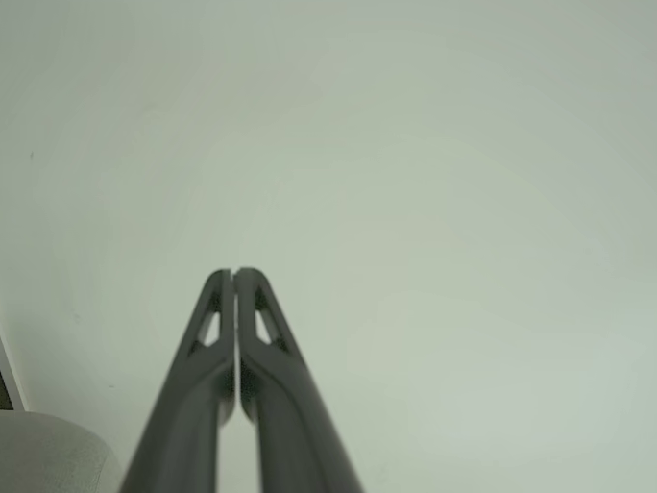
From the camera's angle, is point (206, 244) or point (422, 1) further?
point (206, 244)

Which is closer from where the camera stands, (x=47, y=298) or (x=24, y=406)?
(x=47, y=298)

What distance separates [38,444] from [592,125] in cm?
88.4

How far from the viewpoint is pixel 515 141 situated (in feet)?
2.369

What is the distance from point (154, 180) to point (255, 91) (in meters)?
0.197

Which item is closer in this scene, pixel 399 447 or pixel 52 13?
pixel 52 13

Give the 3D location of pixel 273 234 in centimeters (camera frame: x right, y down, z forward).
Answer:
(-8.7, -1.9, 74.3)

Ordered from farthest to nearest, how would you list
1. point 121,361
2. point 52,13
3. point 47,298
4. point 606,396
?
point 606,396 → point 121,361 → point 47,298 → point 52,13

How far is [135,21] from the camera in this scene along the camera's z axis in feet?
1.801

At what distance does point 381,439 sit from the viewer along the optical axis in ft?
3.411

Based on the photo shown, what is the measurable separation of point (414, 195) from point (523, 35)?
0.801 feet

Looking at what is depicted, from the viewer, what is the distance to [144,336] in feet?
2.677

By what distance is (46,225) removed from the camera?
0.669m

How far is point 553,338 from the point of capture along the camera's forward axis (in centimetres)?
93.1

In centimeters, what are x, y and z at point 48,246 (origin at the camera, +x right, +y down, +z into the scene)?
(-45.2, 0.0, 68.9)

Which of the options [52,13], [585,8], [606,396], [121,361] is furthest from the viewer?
[606,396]

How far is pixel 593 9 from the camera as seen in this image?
64.2 centimetres

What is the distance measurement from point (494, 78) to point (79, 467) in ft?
2.503

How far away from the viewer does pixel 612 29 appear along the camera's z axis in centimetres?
65.9

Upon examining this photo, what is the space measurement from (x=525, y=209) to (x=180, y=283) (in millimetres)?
554

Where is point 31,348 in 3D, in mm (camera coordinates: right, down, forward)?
(-559, 196, 794)

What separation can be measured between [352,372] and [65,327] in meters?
0.547

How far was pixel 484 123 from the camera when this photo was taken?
70.1 centimetres
